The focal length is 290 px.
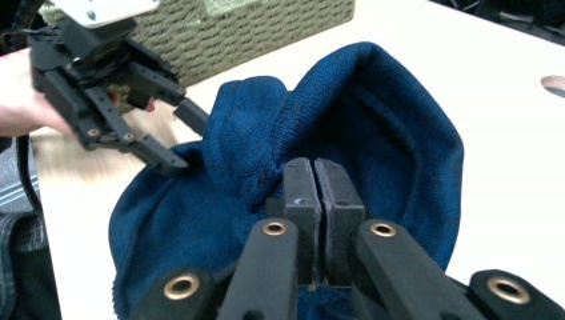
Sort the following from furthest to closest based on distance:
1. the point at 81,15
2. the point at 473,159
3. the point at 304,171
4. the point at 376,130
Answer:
1. the point at 473,159
2. the point at 81,15
3. the point at 376,130
4. the point at 304,171

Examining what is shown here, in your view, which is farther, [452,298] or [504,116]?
[504,116]

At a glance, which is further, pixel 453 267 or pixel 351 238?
pixel 453 267

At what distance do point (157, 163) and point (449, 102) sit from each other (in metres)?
0.30

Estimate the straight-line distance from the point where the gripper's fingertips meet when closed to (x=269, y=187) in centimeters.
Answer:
2.8

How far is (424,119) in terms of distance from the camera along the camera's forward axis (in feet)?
0.40

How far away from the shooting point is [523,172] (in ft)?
0.83

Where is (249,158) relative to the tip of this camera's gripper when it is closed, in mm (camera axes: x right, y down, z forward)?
(-27, -8, 48)

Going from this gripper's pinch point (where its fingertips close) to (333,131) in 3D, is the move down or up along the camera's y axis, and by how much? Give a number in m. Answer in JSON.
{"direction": "up", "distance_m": 0.023}

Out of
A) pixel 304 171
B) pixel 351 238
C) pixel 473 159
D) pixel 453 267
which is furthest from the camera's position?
pixel 473 159

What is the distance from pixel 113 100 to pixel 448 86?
353mm

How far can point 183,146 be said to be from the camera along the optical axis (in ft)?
0.85

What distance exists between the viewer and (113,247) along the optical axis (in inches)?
8.84

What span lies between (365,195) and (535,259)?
152mm

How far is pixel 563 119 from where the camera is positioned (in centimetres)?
29.1

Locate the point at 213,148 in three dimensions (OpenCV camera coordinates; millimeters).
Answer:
(-44, -7, 187)

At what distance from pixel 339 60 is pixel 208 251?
0.17 meters

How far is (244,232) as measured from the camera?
223 millimetres

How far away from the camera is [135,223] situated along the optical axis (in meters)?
0.23

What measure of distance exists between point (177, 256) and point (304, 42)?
33.8cm

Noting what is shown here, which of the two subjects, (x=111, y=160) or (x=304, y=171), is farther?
(x=111, y=160)

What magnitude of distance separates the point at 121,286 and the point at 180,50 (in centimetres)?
25.5

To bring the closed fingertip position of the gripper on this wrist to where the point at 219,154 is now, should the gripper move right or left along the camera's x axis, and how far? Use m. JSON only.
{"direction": "left", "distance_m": 0.049}

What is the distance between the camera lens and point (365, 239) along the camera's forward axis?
0.216 feet

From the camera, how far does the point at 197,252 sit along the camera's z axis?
0.22 metres

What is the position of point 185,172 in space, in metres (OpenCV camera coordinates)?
(-0.089, 0.012, 0.269)

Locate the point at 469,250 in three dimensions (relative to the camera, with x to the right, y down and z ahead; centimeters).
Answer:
(14.0, 6.7, 21.4)
